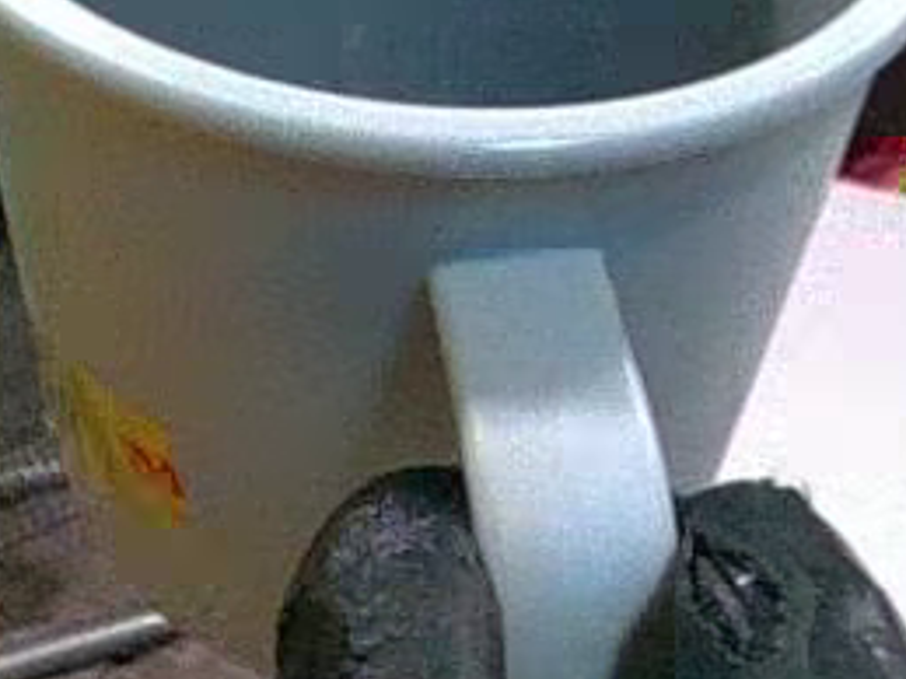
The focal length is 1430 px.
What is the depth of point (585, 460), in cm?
8.6
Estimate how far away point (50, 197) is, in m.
0.105
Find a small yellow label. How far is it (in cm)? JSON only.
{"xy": [120, 442], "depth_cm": 12.5}
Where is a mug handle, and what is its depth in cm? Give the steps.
Pixel: (571, 505)
Edges: (491, 571), (674, 542)
Span in pixels = sqrt((674 - 491)**2 + (571 - 542)**2) = 185 px
Actual span ~ 1.1 cm
Distance = focal length * actual span / span in pixels = 1430 * 1.1 / 185 = 8.5 cm
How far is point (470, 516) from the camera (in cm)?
8.7
